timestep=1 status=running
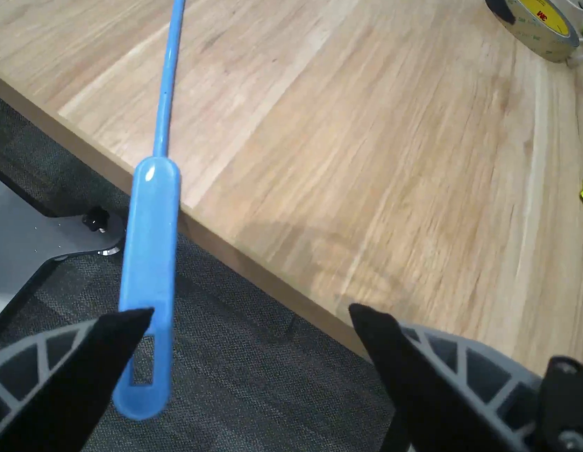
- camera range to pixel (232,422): 31.0 inches
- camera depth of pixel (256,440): 31.0 inches
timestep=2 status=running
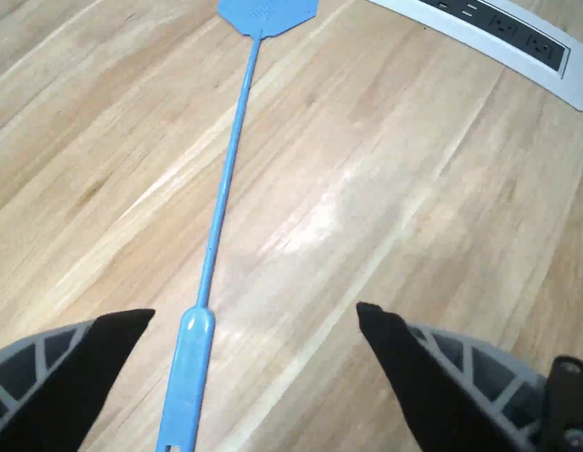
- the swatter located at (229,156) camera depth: 10.3 inches
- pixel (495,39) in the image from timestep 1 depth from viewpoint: 11.8 inches
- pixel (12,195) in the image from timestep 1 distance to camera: 29.4 inches
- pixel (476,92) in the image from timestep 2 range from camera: 11.5 inches
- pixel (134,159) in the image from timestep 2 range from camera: 10.4 inches
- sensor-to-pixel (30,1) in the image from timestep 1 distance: 7.2 inches
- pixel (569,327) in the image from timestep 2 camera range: 8.4 inches
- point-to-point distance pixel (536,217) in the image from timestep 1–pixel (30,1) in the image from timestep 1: 14.4 inches
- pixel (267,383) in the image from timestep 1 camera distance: 33.2 inches
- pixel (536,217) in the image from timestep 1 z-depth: 8.6 inches
